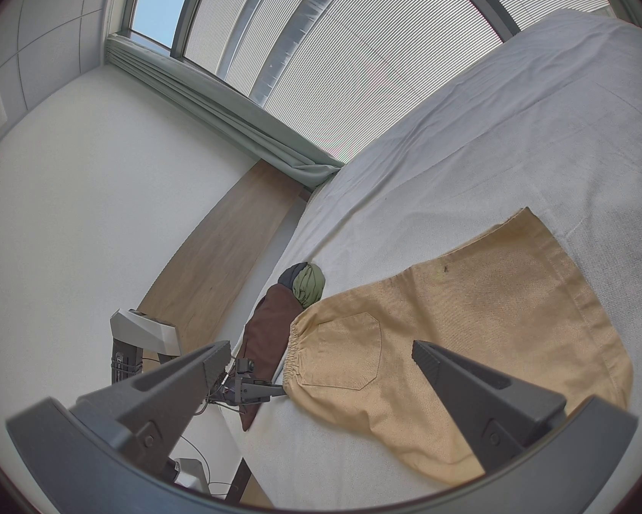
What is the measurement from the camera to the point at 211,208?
1.05m

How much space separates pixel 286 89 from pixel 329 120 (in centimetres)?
32.8

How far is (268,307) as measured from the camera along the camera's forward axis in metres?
0.61

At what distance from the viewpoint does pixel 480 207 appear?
0.25 meters

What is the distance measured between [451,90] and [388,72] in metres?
0.41

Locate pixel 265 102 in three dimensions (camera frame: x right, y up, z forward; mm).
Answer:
(-363, 987, 1028)

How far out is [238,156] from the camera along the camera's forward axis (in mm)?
1245

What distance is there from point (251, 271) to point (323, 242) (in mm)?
558

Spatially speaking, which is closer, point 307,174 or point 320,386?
point 320,386

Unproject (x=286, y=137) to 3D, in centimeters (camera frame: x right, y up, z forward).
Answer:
(-22.2, 77.1, 113.3)

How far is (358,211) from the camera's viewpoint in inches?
24.13

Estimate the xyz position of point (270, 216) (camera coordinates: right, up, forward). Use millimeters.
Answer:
(-325, 261, 1226)

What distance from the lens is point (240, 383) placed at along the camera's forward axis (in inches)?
12.17

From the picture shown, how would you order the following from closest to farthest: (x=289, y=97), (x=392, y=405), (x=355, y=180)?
1. (x=392, y=405)
2. (x=355, y=180)
3. (x=289, y=97)

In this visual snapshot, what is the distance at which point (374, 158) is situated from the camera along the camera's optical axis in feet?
2.61

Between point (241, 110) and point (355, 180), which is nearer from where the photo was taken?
point (355, 180)

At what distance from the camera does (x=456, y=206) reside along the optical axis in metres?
0.29

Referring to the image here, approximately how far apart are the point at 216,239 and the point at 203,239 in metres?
0.07

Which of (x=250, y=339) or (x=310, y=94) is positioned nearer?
(x=250, y=339)

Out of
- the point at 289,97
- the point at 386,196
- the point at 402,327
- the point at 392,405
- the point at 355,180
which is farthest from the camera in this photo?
the point at 289,97

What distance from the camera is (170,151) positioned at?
97.4cm

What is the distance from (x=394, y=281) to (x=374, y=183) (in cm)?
45.4

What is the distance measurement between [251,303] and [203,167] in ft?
3.00
